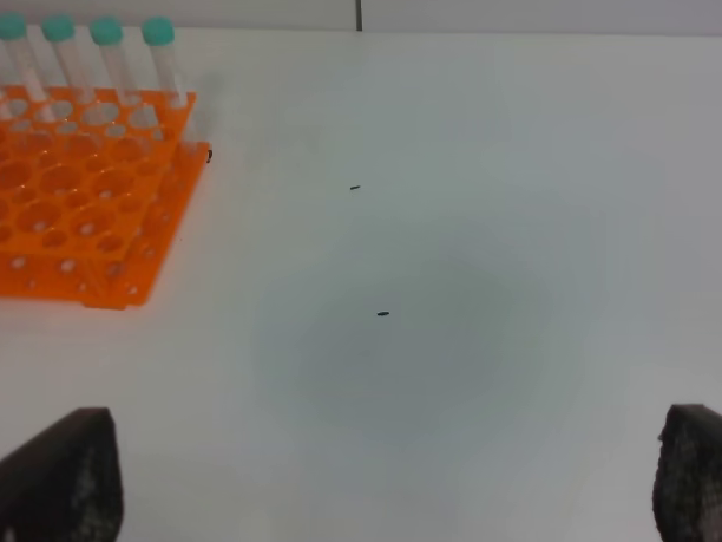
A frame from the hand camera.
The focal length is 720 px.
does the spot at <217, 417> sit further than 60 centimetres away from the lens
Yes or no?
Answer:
no
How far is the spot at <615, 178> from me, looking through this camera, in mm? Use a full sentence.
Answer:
The spot at <615, 178> has a depth from the camera of 546 millimetres.
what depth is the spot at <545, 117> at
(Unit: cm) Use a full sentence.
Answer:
The spot at <545, 117> has a depth from the camera of 60.0 centimetres.
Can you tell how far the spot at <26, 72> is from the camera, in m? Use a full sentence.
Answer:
The estimated depth of the spot at <26, 72> from the camera is 0.526 metres.
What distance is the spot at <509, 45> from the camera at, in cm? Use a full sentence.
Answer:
The range from the camera to the spot at <509, 45> is 67.2 centimetres.
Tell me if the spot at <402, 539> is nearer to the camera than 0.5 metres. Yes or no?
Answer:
yes
